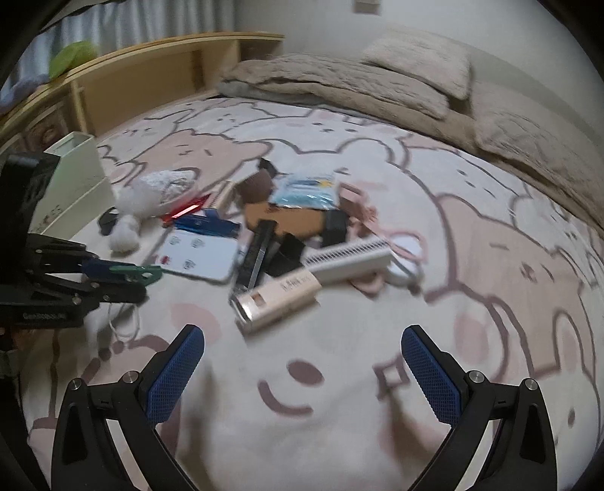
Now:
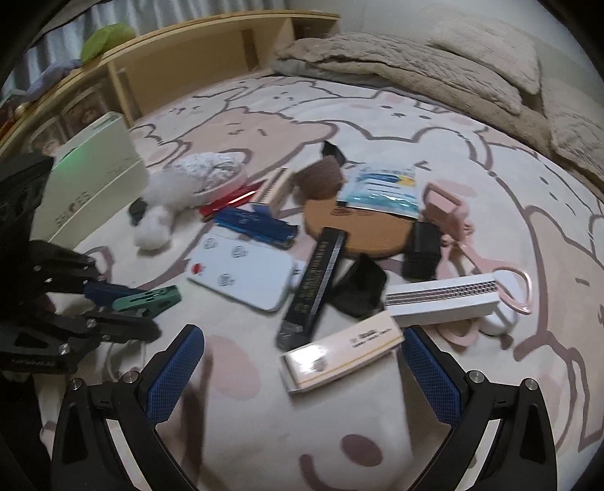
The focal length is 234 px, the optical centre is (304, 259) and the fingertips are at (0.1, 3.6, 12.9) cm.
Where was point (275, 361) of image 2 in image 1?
[231, 314]
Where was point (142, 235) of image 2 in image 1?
[116, 239]
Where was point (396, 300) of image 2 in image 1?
[311, 260]
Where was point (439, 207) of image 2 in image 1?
[348, 199]
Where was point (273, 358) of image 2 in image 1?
[229, 313]
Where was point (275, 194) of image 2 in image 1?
[221, 201]
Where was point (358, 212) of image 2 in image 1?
[285, 209]
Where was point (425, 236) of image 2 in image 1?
[334, 218]
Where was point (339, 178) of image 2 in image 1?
[271, 185]
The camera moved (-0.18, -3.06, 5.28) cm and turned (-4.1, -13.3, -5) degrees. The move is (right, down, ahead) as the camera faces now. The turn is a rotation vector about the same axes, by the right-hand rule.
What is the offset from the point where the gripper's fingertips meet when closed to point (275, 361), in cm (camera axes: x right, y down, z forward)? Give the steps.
In image 1: (231, 314)
Lens distortion: too large to triangulate
Depth by eye: about 11.9 cm
Right of the camera: about -1.5 cm
Down from the camera: about 5.6 cm
From the fingertips = (right, down, depth) - fingertips = (-1.5, 5.6, 11.9) - (0.1, 3.6, 12.9) = (-1.6, 2.0, -1.0) cm
Would the fingertips close on that exact spot? maybe
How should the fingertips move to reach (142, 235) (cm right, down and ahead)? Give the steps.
In image 1: (116, 239)
Lens distortion: too large to triangulate
Depth by eye: about 17.6 cm
Right of the camera: about -14.9 cm
Down from the camera: about -2.2 cm
From the fingertips = (right, down, depth) - fingertips = (-14.9, -2.2, 17.6) - (0.1, 3.6, 12.9) = (-15.0, -5.8, 4.7) cm
Would the fingertips close on that exact spot? no
